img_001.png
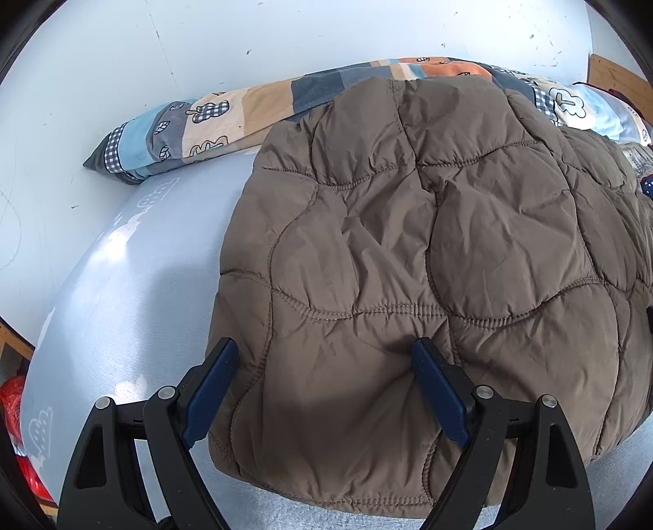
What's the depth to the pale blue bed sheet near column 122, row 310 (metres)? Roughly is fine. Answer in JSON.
{"result_m": 0.26}
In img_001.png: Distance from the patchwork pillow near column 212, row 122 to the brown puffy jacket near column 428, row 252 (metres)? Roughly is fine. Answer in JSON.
{"result_m": 0.56}
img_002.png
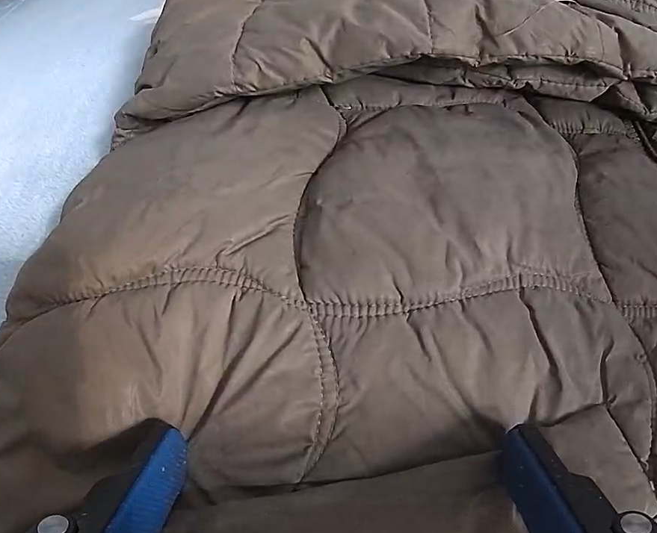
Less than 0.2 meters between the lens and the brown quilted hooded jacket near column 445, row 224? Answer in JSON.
{"result": true}
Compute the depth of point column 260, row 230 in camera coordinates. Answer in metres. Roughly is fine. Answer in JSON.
{"result_m": 0.14}
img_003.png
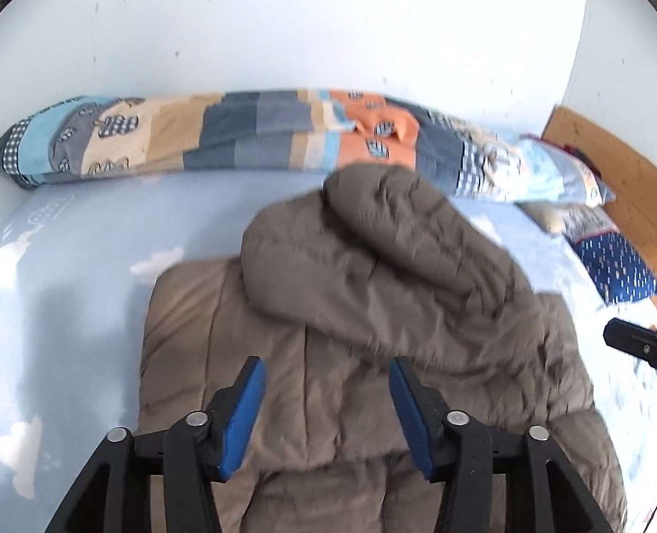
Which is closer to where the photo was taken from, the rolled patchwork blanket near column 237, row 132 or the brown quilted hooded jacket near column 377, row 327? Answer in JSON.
{"result": "brown quilted hooded jacket"}
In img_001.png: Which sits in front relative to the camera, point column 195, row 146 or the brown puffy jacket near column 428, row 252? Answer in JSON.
{"result": "brown puffy jacket near column 428, row 252"}
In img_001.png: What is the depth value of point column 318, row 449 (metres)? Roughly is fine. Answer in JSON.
{"result_m": 0.09}
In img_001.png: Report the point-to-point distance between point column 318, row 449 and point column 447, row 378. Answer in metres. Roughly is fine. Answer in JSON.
{"result_m": 0.06}
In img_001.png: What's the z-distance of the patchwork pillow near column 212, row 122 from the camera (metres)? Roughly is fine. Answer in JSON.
{"result_m": 0.46}
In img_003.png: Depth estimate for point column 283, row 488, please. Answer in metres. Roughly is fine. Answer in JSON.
{"result_m": 0.15}
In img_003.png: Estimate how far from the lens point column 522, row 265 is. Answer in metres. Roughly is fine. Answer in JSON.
{"result_m": 0.47}
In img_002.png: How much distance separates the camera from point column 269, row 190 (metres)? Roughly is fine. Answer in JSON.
{"result_m": 0.15}
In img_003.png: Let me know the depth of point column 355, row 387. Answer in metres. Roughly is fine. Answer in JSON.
{"result_m": 0.17}
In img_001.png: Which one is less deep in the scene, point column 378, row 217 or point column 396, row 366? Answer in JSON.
{"result": "point column 396, row 366"}
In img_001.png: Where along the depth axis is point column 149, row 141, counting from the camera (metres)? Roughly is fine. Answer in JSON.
{"result_m": 0.44}
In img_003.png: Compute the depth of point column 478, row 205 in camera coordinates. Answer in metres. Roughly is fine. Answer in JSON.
{"result_m": 0.63}
